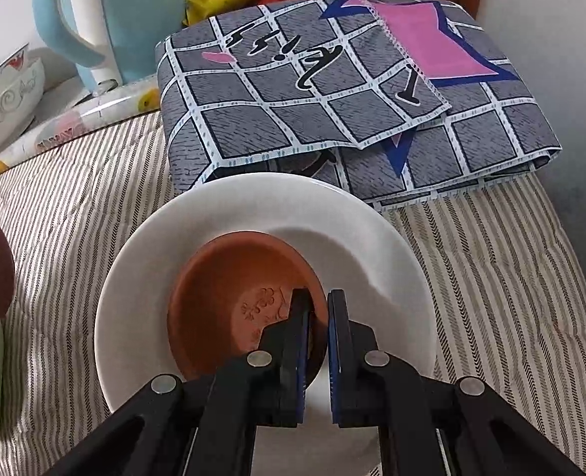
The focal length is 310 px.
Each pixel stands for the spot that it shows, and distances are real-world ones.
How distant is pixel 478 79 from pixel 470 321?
163 millimetres

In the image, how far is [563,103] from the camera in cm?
21.4

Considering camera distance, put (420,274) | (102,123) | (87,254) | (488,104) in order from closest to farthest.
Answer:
(420,274), (488,104), (87,254), (102,123)

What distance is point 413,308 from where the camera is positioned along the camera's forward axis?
0.096m

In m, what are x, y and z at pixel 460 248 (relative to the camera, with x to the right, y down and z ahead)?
(0.098, 0.008, 0.162)

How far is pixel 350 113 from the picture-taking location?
0.172m

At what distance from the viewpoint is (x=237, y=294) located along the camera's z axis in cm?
13.4

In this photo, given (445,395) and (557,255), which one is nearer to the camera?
(445,395)

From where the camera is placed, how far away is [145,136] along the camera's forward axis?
23.4 cm

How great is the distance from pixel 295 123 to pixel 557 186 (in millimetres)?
329

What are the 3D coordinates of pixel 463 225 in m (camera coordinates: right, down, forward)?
(0.104, -0.007, 0.167)

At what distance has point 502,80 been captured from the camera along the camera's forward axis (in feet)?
0.528

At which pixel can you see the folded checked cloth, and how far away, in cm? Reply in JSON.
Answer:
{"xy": [342, 95], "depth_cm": 17.9}

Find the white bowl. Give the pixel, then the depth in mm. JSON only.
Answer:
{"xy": [192, 239], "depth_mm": 128}

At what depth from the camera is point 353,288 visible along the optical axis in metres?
0.119

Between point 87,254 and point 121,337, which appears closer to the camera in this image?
point 121,337

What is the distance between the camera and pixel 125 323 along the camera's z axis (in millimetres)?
106

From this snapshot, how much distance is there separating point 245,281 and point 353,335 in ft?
0.191

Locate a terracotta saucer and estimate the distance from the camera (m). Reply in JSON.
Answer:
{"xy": [232, 304], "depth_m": 0.134}

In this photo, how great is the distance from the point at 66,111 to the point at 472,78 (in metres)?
0.367
